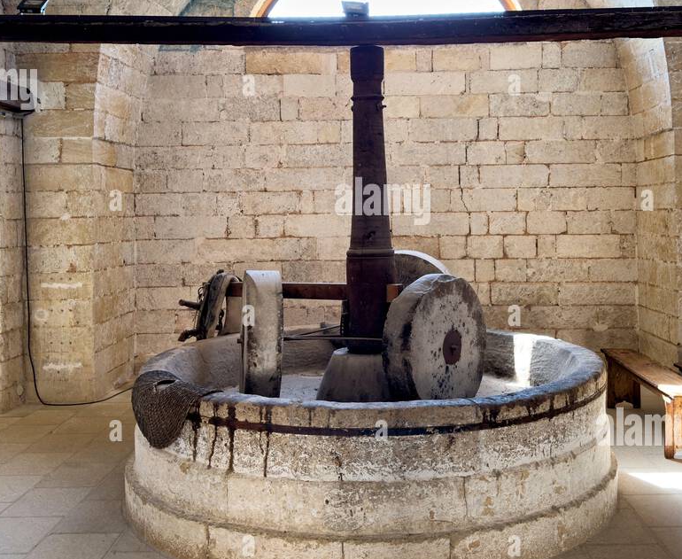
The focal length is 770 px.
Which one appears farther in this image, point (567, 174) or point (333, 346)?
point (567, 174)

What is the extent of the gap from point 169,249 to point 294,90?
199 cm

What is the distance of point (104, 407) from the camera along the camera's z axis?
654 cm

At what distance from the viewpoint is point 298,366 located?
231 inches

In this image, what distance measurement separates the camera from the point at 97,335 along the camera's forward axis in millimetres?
6730

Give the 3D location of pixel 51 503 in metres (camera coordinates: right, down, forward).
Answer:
(-1.60, 1.24, 4.41)

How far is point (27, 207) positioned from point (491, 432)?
476 centimetres

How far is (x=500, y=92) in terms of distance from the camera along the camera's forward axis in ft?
24.0

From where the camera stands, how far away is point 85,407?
650cm

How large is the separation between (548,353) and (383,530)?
2.13 meters

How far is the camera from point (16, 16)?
14.1 ft

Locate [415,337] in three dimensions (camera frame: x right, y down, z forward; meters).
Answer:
(0.38, 0.29, 3.83)

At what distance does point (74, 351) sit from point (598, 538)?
459cm

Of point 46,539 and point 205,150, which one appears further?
point 205,150

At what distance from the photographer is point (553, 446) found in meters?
3.65

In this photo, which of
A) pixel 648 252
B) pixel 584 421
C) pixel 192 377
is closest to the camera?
pixel 584 421

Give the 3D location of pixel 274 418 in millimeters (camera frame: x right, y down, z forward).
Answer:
(-292, 613, 3447)

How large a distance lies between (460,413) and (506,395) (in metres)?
0.33

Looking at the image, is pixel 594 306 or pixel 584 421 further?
pixel 594 306

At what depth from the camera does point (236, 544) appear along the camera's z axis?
11.4ft

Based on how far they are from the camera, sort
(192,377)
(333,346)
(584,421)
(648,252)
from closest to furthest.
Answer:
(584,421), (192,377), (333,346), (648,252)

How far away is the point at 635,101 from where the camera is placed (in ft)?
23.0

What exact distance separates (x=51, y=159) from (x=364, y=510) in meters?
4.52
